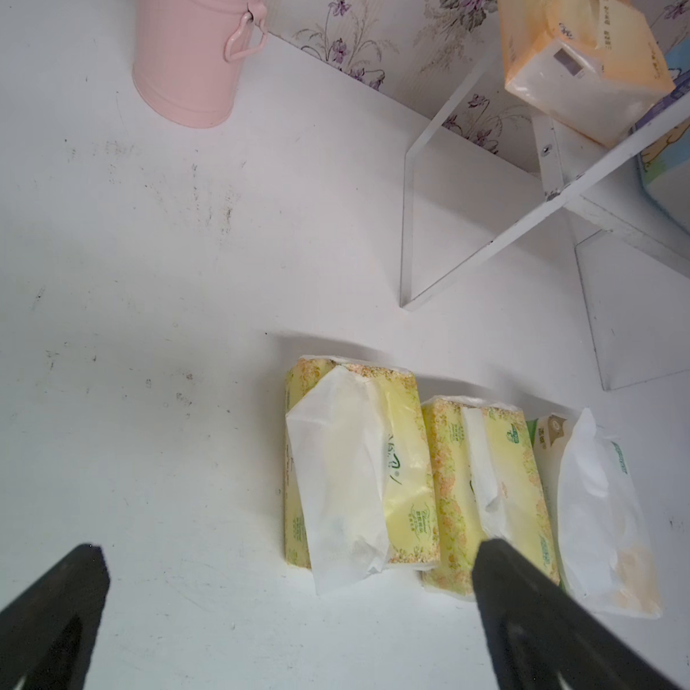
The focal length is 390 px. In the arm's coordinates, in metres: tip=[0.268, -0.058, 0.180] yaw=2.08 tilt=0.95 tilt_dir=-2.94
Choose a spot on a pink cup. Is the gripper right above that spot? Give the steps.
Pink cup: at (191, 34)
Spot straight below the gripper: (187, 539)
Gap right in the image ≈ -0.042 m
Gap up in the image ≈ 0.315 m
Image right, in the arm's axes = (cos(yaw), sin(yaw)) = (cos(2.08), sin(2.08)) = (-0.487, 0.873)
Image up, in the arm's axes = (-sin(yaw), cos(yaw)) = (-0.873, -0.487)
Move = gap right * image right + gap up * image up = -0.042 * (-0.487, 0.873) + 0.315 * (-0.873, -0.487) = (-0.255, -0.190) m
New position = tip + move = (0.268, -0.058) + (-0.255, -0.190) = (0.013, -0.248) m
Length of the move = sqrt((-0.255)^2 + (-0.190)^2) = 0.318 m
Lined up (within 0.02 m)? 0.318 >= 0.02, so no
